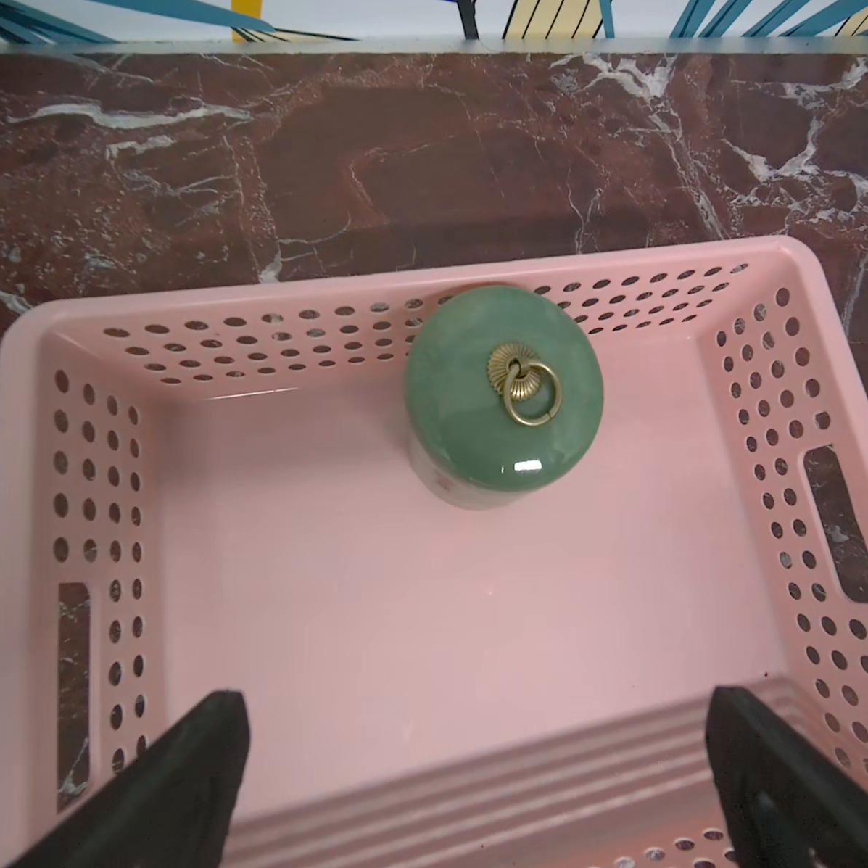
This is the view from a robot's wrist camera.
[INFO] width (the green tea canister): 77 mm
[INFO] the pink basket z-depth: 165 mm
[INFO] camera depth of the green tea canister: 178 mm
